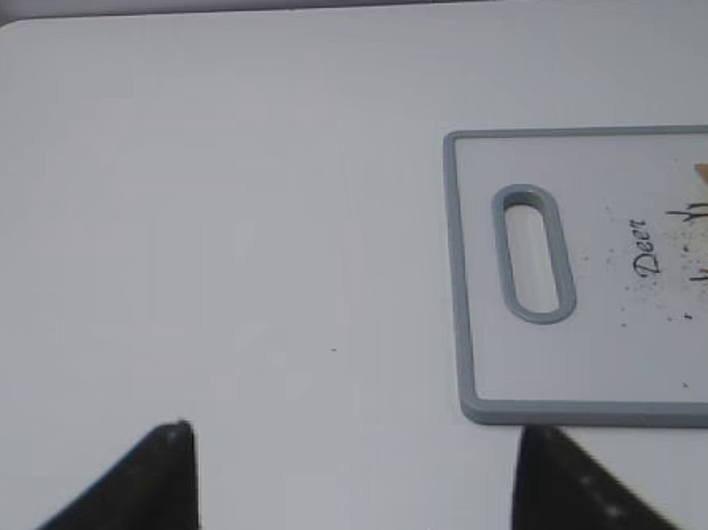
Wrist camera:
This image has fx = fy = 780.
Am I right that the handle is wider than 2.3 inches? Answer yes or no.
No

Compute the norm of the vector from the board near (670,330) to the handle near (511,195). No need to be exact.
5 inches

